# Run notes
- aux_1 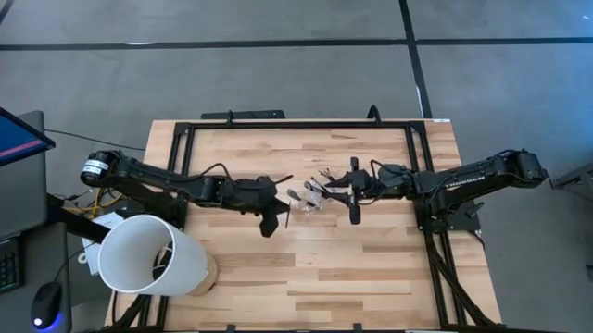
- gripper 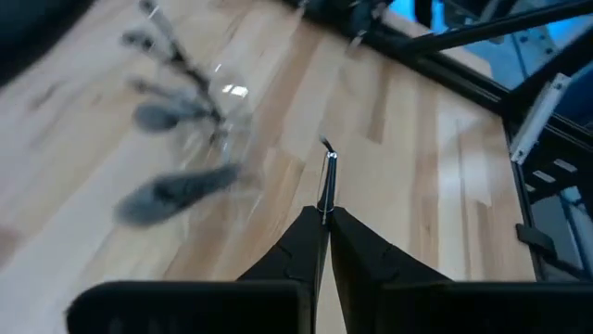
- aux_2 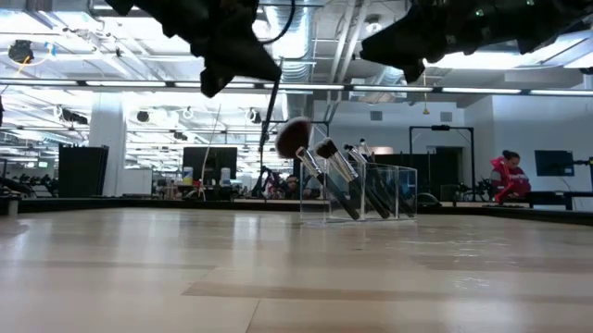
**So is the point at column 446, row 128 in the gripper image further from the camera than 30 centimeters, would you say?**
Yes.

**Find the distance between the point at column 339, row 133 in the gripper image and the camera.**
About 38.7 centimeters.

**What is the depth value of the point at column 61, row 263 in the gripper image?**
About 21.6 centimeters.

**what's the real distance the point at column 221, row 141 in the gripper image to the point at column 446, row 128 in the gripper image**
About 35.5 centimeters.

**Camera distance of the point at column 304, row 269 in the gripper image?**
About 6.3 centimeters.

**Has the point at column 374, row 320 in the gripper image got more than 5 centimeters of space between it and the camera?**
Yes.

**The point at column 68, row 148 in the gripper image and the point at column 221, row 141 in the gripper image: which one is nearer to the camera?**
The point at column 68, row 148 in the gripper image.

